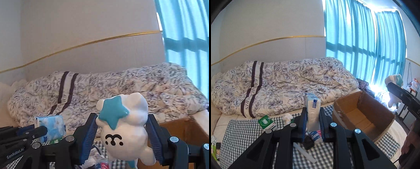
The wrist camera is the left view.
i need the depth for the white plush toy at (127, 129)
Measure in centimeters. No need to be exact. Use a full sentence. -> Along the camera's viewing axis, the white plush toy at (127, 129) is 9 cm out.
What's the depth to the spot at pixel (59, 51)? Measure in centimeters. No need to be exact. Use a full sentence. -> The spot at pixel (59, 51) appears at a camera distance of 142 cm.
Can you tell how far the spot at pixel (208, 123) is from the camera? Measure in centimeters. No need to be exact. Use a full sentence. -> The spot at pixel (208, 123) is at a depth of 39 cm.
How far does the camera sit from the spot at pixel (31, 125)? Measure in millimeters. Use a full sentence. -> In this image, the depth of the spot at pixel (31, 125) is roughly 201 mm.
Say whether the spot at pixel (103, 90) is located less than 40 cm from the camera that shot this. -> no
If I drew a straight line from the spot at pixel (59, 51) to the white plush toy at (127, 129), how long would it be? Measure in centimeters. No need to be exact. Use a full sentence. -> A string stretched from the spot at pixel (59, 51) to the white plush toy at (127, 129) would measure 153 cm.
